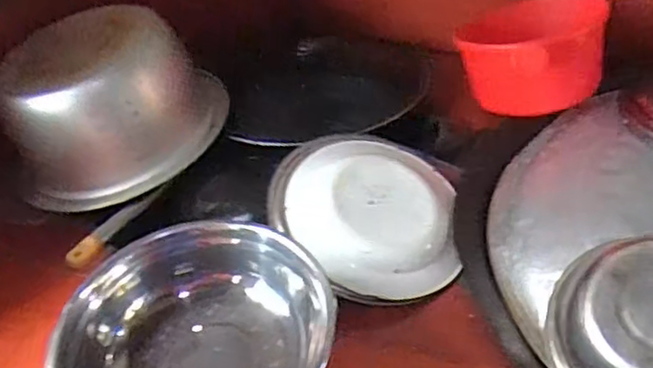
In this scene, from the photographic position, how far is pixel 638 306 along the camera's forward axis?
1.891 feet

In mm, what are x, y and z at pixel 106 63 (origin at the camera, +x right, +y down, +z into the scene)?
(-268, -147, 791)

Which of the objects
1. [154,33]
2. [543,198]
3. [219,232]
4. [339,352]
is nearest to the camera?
[219,232]

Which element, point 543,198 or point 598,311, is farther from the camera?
point 543,198

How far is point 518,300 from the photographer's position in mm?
690

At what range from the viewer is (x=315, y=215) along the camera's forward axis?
0.702 meters

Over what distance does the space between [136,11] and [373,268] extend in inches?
18.06

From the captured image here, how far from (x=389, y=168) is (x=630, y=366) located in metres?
0.311

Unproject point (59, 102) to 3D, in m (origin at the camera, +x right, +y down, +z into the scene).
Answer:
(-0.310, -0.095, 0.756)

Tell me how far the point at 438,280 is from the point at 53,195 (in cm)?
45.1

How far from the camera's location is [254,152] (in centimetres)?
85.4

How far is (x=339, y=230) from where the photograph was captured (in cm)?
69.6

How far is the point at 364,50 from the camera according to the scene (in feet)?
3.206

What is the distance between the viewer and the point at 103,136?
76.7 centimetres

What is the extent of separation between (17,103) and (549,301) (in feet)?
2.071

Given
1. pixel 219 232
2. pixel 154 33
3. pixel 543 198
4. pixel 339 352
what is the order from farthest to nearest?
pixel 154 33 → pixel 543 198 → pixel 339 352 → pixel 219 232

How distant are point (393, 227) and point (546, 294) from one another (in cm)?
17.4

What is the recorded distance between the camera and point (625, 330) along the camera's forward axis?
572mm

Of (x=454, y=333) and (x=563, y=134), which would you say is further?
(x=563, y=134)

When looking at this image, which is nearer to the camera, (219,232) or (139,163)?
(219,232)

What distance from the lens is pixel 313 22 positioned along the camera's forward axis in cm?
97.9

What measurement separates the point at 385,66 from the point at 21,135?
0.506 meters

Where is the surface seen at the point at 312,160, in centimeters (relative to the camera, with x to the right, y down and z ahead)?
(-1.6, -2.7, 73.7)
